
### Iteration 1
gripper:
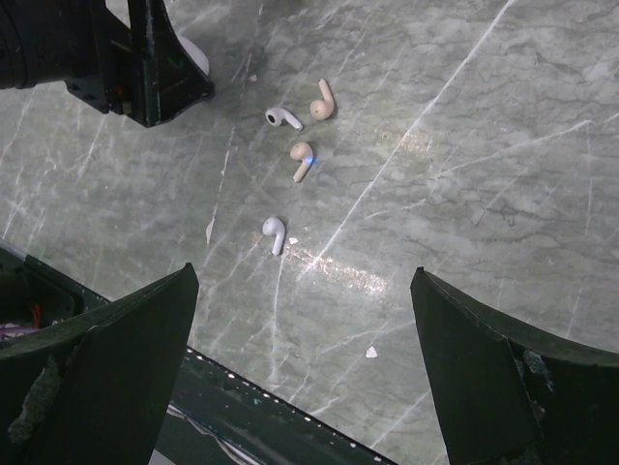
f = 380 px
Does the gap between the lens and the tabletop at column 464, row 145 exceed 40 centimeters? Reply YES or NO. NO.
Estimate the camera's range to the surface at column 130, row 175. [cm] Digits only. 39.0
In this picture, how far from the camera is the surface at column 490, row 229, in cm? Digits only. 25.0
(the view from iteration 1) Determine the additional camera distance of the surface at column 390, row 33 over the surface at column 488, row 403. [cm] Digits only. 19.1

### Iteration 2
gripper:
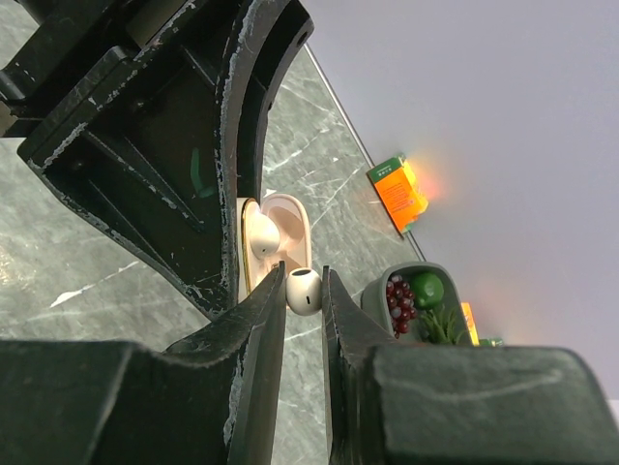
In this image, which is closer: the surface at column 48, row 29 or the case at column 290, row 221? surface at column 48, row 29
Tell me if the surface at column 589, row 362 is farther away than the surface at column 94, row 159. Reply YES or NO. YES.
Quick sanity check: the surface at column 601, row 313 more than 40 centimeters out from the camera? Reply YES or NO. YES.
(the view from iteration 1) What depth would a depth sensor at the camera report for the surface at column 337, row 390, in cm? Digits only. 30.1
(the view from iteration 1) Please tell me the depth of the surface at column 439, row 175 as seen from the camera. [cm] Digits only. 26.3
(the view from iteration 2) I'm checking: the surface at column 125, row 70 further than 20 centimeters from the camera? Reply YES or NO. NO.
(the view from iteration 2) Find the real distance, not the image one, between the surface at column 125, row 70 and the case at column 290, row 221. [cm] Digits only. 8.3
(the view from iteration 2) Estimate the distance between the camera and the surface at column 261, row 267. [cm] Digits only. 15.7
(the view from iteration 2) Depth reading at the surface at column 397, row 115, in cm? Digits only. 76.9
